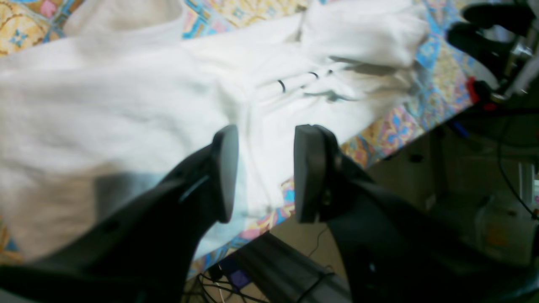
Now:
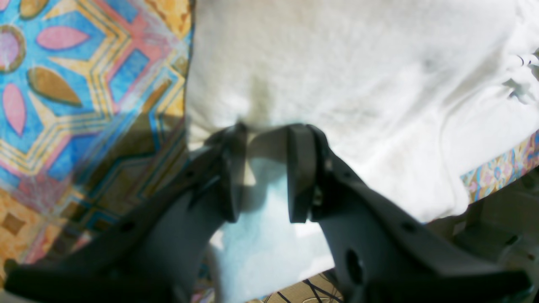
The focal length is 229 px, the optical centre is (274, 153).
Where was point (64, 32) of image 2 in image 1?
out of view
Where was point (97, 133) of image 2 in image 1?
out of view
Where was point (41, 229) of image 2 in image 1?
out of view
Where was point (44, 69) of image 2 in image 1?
out of view
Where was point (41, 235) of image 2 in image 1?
out of view
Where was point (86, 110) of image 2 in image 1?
out of view
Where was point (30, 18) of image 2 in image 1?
out of view
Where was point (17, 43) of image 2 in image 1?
out of view
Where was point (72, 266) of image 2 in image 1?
on the gripper
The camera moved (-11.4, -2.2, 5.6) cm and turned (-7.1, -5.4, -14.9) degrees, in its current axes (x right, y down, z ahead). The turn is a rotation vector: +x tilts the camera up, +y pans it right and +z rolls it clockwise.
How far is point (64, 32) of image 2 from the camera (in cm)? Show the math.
Same point in image 1: out of view, so can't triangulate
Estimated depth ≈ 8.2 cm
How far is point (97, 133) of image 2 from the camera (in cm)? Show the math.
Same point in image 1: out of view, so can't triangulate
Estimated depth ≈ 9.4 cm
